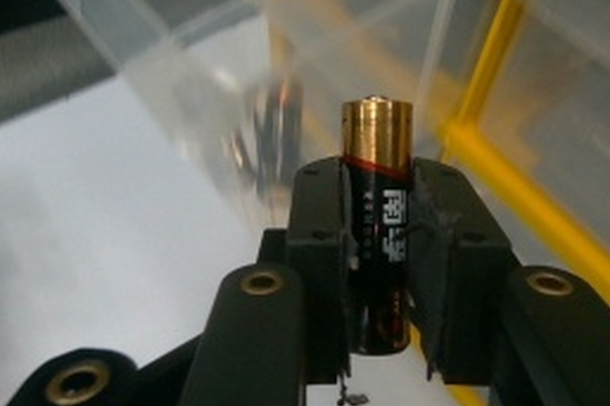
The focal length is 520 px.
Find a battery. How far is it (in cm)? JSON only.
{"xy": [376, 160], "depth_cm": 9.1}
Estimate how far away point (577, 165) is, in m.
0.17
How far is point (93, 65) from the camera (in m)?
1.29
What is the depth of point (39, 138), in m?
0.46
